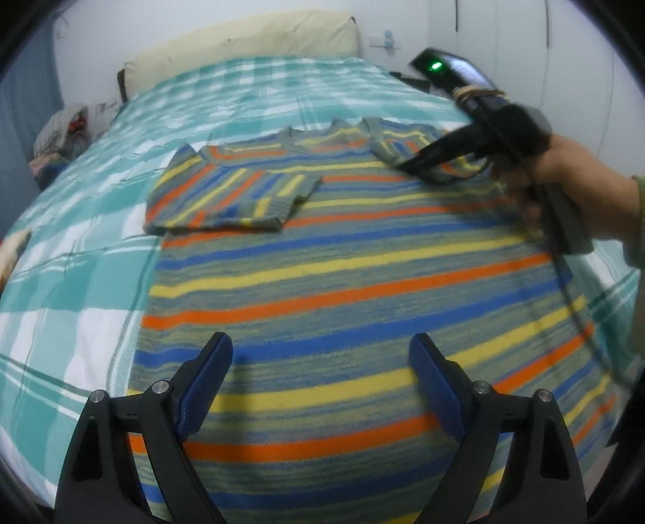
estimated depth of the spot at pixel <492, 119>:
11.9 centimeters
measured depth of the spot at pixel <260, 193>:
23.3 centimeters
the spot at pixel <343, 317> range from camera:
14.0 centimeters
farther one between the spot at pixel <192, 71> and the spot at pixel <323, 275>:
the spot at pixel <192, 71>
